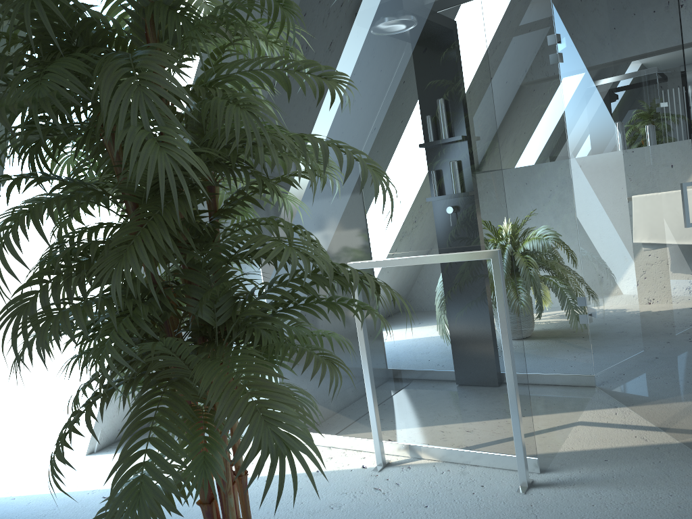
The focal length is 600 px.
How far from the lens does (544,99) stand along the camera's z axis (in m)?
2.99

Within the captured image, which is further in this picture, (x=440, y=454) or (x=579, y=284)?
(x=579, y=284)

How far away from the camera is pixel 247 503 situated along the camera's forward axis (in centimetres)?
145

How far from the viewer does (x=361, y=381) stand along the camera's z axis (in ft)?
8.61

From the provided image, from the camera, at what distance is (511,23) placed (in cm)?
303

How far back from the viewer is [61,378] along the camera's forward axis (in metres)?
3.15

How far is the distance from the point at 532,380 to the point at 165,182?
8.34ft

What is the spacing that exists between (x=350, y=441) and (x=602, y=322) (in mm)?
1324

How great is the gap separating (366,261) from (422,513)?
0.94m

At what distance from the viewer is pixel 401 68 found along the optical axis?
2303mm

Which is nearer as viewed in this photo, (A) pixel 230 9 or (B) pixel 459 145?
(A) pixel 230 9

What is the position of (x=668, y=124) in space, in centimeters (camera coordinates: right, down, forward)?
(112, -47, 209)

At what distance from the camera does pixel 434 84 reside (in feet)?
7.34

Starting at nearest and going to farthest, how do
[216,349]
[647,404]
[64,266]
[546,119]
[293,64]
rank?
[64,266], [216,349], [293,64], [647,404], [546,119]

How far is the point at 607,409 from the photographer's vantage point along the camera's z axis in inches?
108

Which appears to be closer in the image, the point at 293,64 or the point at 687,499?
the point at 293,64

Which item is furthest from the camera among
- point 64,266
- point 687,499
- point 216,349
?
point 687,499

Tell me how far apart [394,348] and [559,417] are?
0.88 metres

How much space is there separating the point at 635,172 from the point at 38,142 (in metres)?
2.09

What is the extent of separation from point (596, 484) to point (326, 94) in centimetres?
181

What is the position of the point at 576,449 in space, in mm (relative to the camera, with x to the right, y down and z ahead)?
(919, 757, 2385)

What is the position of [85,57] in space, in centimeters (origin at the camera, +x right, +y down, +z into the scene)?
(-49, -38, 113)

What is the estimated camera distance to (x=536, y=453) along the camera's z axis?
2.23m
